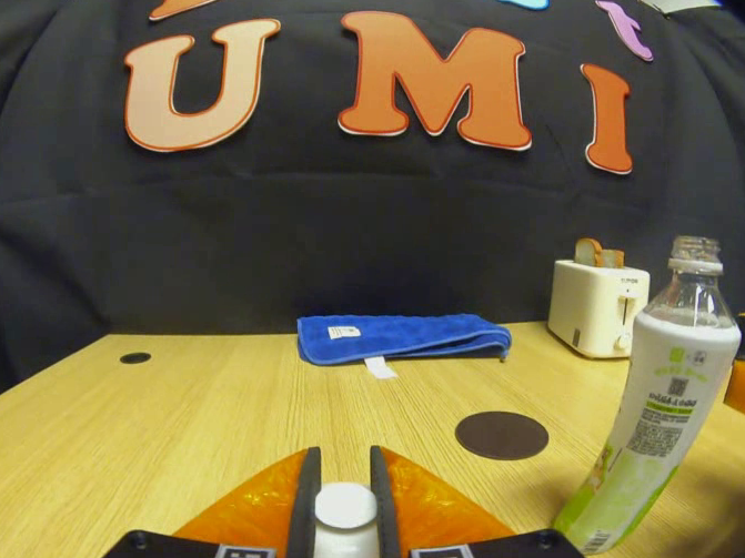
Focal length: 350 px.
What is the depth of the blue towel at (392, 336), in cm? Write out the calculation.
Real span ≈ 34.9 cm
Edges: (299, 341), (509, 331)
Apparent span = sqrt((509 - 299)^2 + (341 - 331)^2) = 210 px
Depth = focal length * real span / apparent span = 350 * 34.9 / 210 = 58.2 cm
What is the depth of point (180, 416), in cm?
36.1
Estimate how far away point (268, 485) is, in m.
0.106
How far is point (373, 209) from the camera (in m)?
0.595
